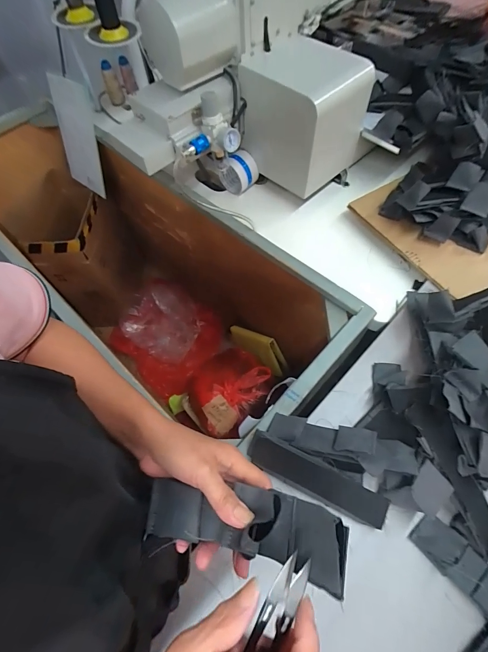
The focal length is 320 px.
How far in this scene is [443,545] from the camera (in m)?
0.417

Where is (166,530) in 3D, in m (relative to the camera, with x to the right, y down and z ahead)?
(-0.067, 0.178, 0.287)

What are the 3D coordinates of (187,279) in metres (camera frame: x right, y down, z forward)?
(-0.254, -0.212, 1.456)

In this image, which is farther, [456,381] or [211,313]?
[211,313]

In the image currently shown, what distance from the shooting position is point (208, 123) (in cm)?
65.6

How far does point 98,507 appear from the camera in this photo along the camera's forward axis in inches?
8.96

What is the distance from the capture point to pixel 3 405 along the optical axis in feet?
0.618

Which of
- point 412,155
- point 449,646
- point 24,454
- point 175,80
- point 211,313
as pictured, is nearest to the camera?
point 24,454

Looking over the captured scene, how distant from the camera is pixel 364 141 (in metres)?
0.790

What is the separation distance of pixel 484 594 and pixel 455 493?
0.367 feet

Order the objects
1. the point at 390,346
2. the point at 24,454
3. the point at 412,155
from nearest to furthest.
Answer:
the point at 24,454, the point at 390,346, the point at 412,155

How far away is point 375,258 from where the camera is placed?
718 mm

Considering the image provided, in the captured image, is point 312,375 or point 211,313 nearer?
point 312,375

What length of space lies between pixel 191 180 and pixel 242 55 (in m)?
0.316

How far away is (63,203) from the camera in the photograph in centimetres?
145.8

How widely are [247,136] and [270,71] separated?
5.64 inches

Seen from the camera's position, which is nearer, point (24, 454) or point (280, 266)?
point (24, 454)

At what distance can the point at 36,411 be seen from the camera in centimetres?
20.4

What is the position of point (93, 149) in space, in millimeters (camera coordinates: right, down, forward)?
(-507, -596, 1073)

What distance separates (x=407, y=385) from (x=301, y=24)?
80.2 centimetres

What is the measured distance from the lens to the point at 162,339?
1469 millimetres

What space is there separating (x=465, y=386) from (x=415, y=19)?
1.254m

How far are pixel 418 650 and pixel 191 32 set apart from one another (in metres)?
0.990
